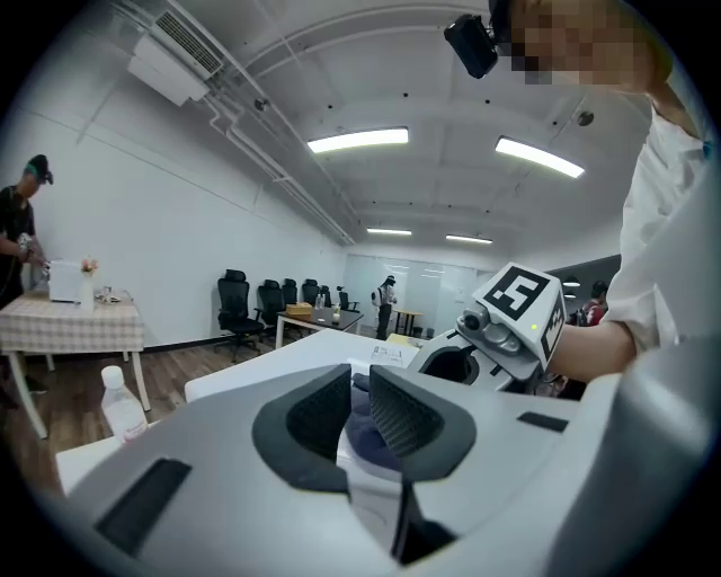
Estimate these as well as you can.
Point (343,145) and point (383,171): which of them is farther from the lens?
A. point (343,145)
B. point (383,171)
B.
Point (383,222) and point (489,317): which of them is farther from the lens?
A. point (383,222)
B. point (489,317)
A.
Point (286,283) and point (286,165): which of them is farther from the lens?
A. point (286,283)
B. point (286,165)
A.
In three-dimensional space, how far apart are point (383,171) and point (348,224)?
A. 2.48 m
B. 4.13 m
A.
